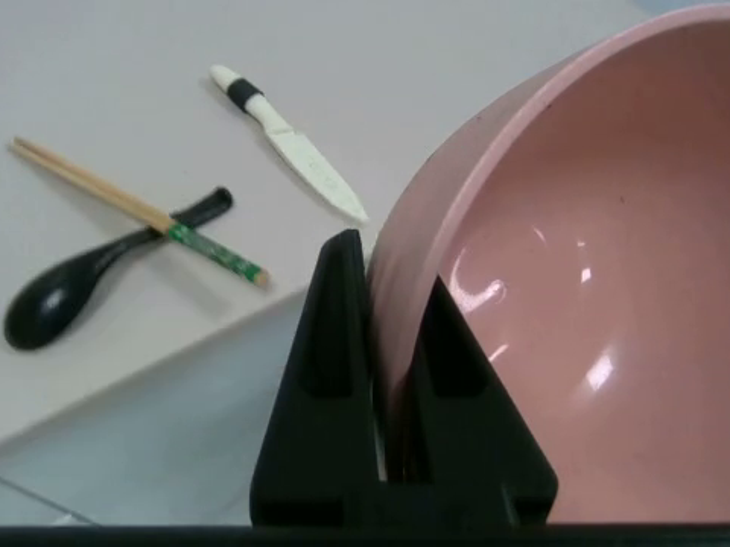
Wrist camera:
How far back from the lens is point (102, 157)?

Roughly 37.8 centimeters.

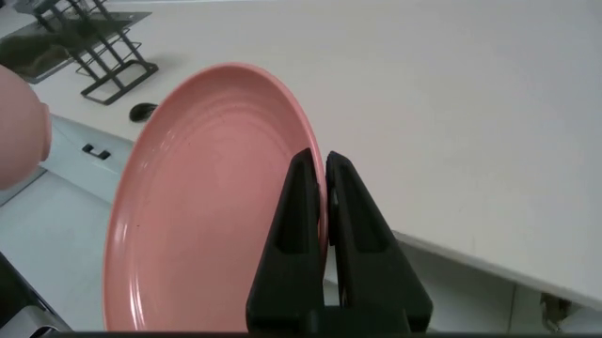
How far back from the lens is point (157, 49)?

Roughly 80.9 centimeters.

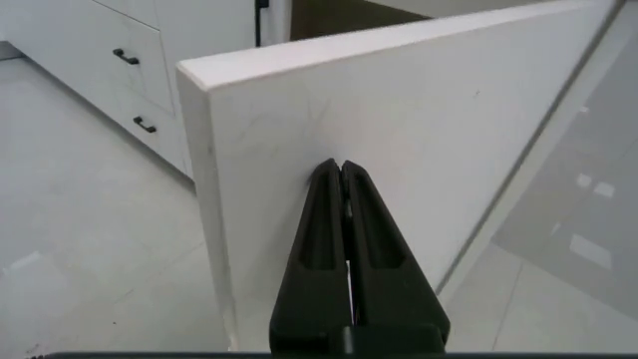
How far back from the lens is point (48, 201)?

Roughly 104.3 centimeters.

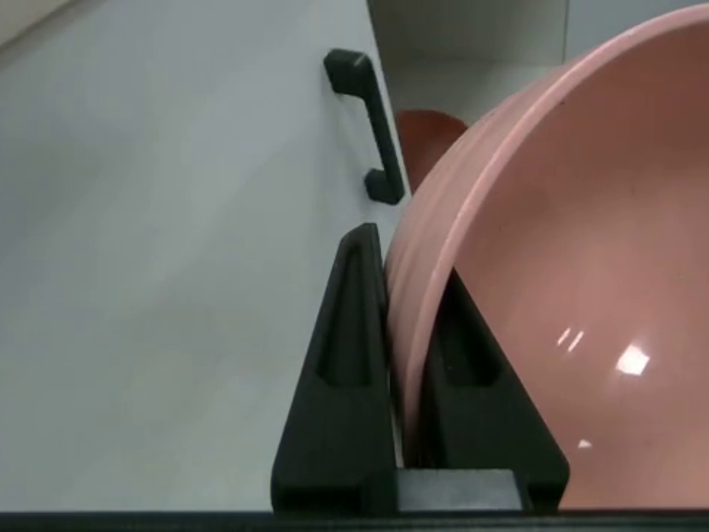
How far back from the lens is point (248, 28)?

Roughly 20.4 centimeters.

